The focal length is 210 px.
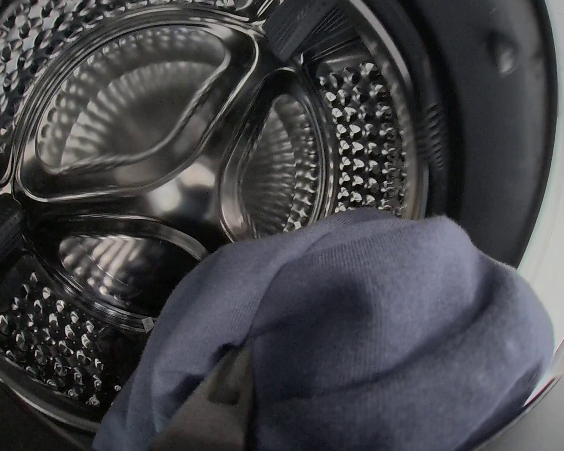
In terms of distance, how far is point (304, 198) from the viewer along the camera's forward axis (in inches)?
14.95

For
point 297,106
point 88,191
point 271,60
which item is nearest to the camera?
point 88,191

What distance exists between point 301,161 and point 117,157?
28.4 centimetres

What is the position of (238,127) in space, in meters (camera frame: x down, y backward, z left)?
(-0.129, -0.248, 0.057)

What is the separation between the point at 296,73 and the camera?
11.06 inches

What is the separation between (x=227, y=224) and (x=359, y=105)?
249 mm

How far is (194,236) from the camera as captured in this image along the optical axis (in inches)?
10.43

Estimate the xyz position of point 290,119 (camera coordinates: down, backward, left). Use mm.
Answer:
(-176, -315, -14)

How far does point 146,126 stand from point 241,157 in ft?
0.41

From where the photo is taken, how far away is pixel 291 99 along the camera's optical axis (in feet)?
0.99

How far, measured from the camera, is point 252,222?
313mm

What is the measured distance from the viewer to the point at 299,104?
31.3cm

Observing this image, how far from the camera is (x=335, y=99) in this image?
10.92 inches

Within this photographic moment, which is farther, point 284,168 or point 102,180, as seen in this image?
point 284,168

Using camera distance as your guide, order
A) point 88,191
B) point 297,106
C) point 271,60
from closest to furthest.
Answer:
point 88,191, point 271,60, point 297,106

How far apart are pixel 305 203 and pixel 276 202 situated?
0.202ft

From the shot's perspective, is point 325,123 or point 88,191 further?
point 325,123

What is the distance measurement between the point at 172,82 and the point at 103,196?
0.16 metres

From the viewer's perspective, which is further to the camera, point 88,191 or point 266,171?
point 266,171

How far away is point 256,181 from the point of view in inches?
11.87

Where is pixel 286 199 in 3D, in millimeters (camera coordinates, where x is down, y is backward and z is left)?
(-46, -365, -9)

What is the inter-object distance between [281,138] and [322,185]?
0.12 meters

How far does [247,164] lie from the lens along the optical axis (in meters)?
0.28
